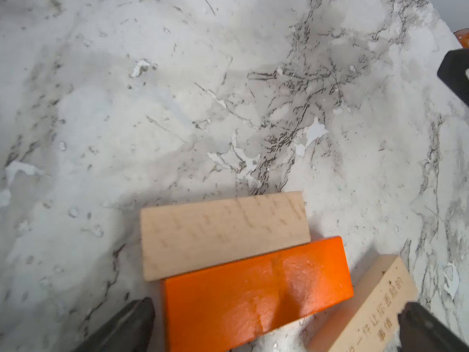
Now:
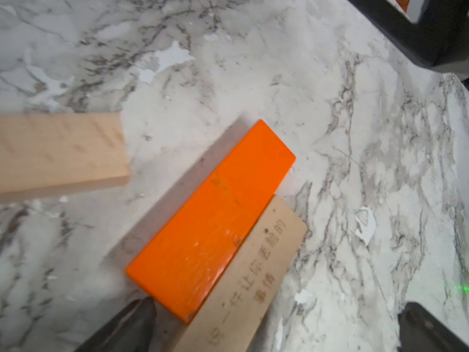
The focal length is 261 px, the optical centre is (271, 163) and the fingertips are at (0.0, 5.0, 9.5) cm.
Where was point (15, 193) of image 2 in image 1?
[253, 256]
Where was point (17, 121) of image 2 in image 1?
[251, 202]
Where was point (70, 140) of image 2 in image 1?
[278, 215]
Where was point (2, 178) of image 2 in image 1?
[248, 245]
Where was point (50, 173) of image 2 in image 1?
[270, 242]
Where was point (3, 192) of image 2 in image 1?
[249, 256]
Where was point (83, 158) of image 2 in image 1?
[286, 229]
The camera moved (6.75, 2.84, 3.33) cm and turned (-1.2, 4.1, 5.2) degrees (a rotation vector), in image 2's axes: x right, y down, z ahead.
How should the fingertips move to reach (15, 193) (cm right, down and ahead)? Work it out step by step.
Match in image 1: (253, 256)
Lens distortion: small
Corrected for the turn = (253, 256) rotated by (1.2, -4.1, -5.2) degrees = (243, 253)
Disparity in x = 243 - 15 = 228 px
Pixels from centre = 243 - 271 = -28 px
Depth = (focal length × move right - pixels from centre × move ahead) / disparity = (261 × 6.75 - (-28) × 3.33) / 228 = (1761.75 - (-93.24)) / 228 = 1854.99 / 228 = 8.1 cm
Right of the camera = (x - centre x) × depth / focal length = (15 - 271) × 8.1 / 261 = -7.9 cm
Down from the camera = (y - centre y) × depth / focal length = (193 - 163) × 8.1 / 261 = 0.9 cm
Offset = (right, down, depth) - fingertips = (-7.9, 0.9, 8.1) - (0.0, 5.0, 9.5) = (-7.9, -4.1, -1.4) cm
Between the fingers? no
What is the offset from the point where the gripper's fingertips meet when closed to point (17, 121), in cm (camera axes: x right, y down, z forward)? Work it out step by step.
Match in image 1: (251, 202)
Lens distortion: small
Corrected for the turn = (251, 202) rotated by (1.2, -4.1, -5.2) degrees = (236, 199)
Disparity in x = 236 - 17 = 219 px
Pixels from centre = 236 - 271 = -35 px
Depth = (focal length × move right - pixels from centre × move ahead) / disparity = (261 × 6.75 - (-35) × 3.33) / 219 = (1761.75 - (-116.55)) / 219 = 1878.3 / 219 = 8.6 cm
Right of the camera = (x - centre x) × depth / focal length = (17 - 271) × 8.6 / 261 = -8.4 cm
Down from the camera = (y - centre y) × depth / focal length = (121 - 163) × 8.6 / 261 = -1.4 cm
Offset = (right, down, depth) - fingertips = (-8.4, -1.4, 8.6) - (0.0, 5.0, 9.5) = (-8.4, -6.4, -0.9) cm
Between the fingers? no
